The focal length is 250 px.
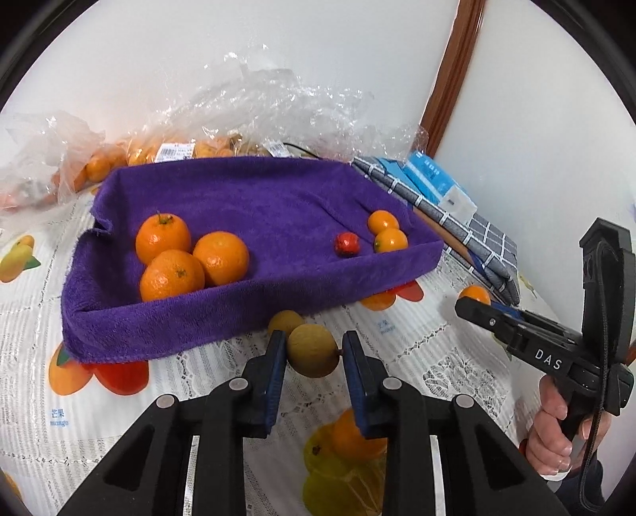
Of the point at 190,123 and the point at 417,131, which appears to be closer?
the point at 190,123

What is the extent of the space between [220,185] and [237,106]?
0.188 meters

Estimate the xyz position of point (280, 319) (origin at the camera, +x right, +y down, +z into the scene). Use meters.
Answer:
(-0.020, 0.026, 0.140)

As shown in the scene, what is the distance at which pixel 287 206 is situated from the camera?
10.55 inches

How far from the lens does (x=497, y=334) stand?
5.36 inches

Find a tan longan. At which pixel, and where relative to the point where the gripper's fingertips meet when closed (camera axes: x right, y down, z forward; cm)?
[312,350], offset (-0.1, 0.0, -2.1)

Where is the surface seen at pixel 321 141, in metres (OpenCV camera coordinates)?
(0.015, -0.250, 0.407)

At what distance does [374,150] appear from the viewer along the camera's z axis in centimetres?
49.4

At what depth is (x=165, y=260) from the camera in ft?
0.386

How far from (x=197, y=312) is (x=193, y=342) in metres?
0.023

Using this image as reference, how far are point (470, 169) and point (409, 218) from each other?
1.567 ft

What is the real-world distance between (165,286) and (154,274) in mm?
11

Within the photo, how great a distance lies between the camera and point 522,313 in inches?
6.43

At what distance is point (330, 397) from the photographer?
0.133 metres

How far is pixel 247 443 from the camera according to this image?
10.0 cm

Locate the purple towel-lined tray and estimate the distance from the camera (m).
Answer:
[222, 314], 0.127 m

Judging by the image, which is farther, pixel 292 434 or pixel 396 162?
pixel 396 162

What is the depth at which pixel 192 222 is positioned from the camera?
207mm
